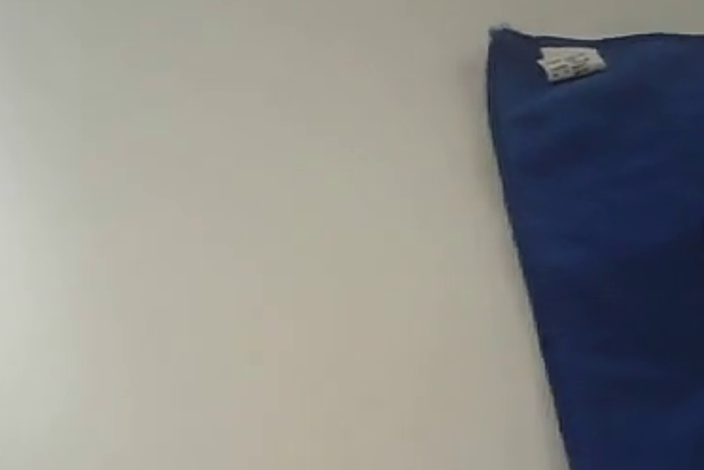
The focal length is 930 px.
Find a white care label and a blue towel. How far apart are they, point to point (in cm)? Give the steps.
White care label: at (564, 63), depth ≈ 40.9 cm
Blue towel: at (703, 186), depth ≈ 36.8 cm
Gap across the image ≈ 7.4 cm
Depth gap = 40.9 - 36.8 = 4.1 cm
Distance = √(gap across the image² + depth gap²) = √(7.4² + 4.1²) = 8.5 cm
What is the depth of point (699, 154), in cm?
37.8
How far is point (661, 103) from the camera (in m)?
0.397
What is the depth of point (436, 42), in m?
0.428
